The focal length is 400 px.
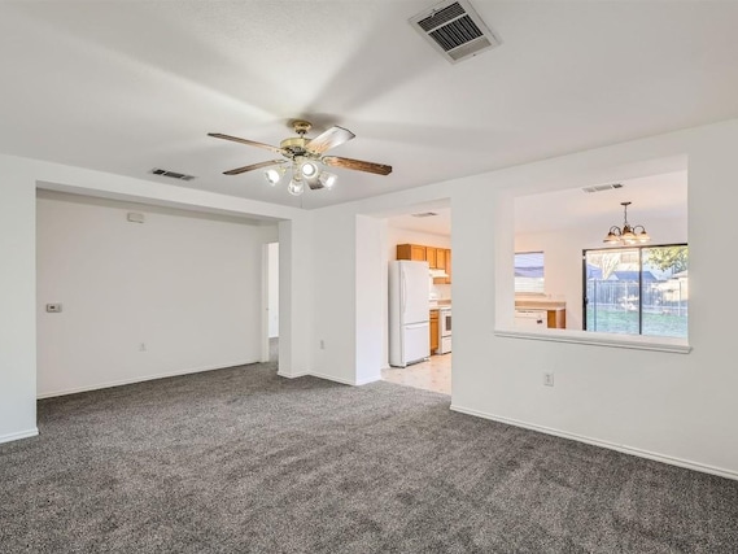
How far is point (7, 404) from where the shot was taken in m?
3.54

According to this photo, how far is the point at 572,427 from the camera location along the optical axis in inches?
135

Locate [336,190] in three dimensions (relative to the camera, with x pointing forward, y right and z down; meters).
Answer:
(4.79, -0.38, -1.02)

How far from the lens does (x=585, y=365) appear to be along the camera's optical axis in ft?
11.1

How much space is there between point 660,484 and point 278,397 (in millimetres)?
3676

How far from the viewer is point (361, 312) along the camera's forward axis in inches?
214

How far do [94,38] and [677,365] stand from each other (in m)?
4.06

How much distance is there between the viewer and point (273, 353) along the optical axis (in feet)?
25.7

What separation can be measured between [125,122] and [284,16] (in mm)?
1754

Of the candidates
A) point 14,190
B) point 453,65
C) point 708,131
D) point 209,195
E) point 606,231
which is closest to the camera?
point 453,65

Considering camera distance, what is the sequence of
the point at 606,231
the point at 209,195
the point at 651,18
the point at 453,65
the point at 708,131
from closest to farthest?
the point at 651,18, the point at 453,65, the point at 708,131, the point at 209,195, the point at 606,231

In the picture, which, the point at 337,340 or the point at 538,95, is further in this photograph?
the point at 337,340

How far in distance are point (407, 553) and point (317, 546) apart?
460mm

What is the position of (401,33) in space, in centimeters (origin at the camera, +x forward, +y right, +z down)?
(178, 14, -108)

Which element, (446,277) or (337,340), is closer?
(337,340)

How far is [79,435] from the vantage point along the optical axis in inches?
143

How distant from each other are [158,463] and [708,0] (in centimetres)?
407

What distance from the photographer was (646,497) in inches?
96.9

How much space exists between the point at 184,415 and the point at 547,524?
3446mm

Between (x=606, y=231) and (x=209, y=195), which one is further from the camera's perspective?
(x=606, y=231)

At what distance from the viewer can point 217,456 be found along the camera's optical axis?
316 cm

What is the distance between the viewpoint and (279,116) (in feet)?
8.75

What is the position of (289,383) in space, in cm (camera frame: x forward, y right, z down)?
(546, -106, 143)
